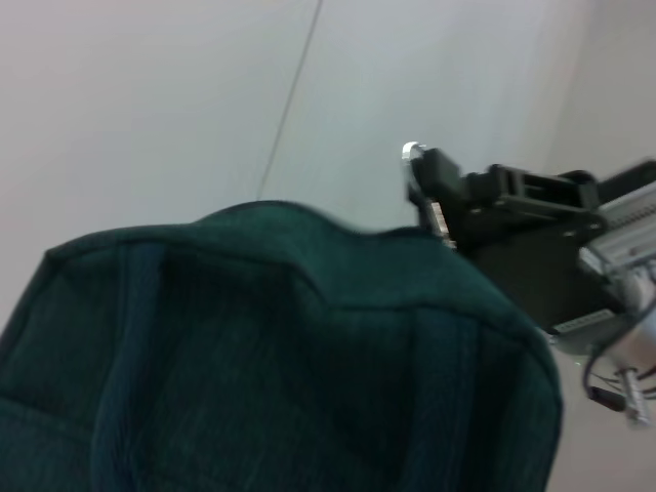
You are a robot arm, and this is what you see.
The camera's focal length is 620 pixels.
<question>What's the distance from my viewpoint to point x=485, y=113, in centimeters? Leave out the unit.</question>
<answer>103.3</answer>
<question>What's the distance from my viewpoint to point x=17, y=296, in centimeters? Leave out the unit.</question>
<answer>44.3</answer>
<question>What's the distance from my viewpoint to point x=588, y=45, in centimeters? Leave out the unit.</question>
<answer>136.1</answer>
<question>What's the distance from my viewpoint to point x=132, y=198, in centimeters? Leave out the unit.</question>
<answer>50.0</answer>
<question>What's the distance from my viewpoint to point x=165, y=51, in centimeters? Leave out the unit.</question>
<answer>48.6</answer>
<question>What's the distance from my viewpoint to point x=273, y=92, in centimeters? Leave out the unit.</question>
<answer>60.0</answer>
